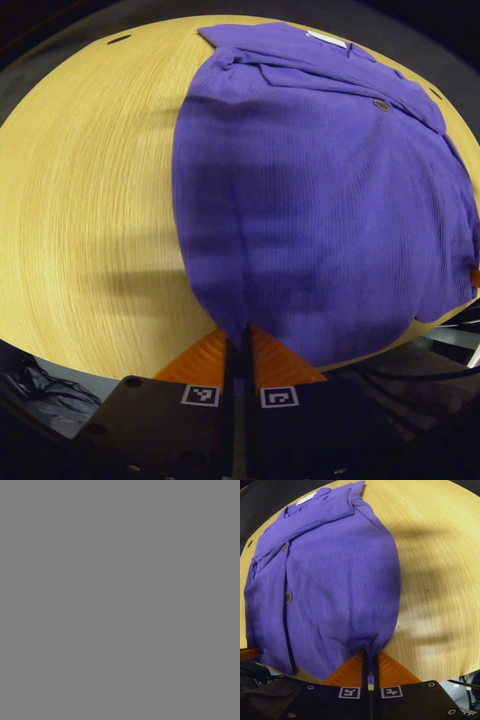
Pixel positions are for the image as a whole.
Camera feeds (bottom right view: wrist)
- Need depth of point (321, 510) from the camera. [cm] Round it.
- 21 centimeters.
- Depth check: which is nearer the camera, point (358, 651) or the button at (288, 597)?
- Point (358, 651).
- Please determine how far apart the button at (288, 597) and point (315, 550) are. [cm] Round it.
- 10 centimeters.
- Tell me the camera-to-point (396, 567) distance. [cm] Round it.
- 15 centimeters.
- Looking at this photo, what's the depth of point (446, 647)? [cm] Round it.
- 11 centimeters.
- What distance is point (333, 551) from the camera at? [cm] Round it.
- 17 centimeters.
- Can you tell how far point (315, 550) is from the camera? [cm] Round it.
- 18 centimeters.
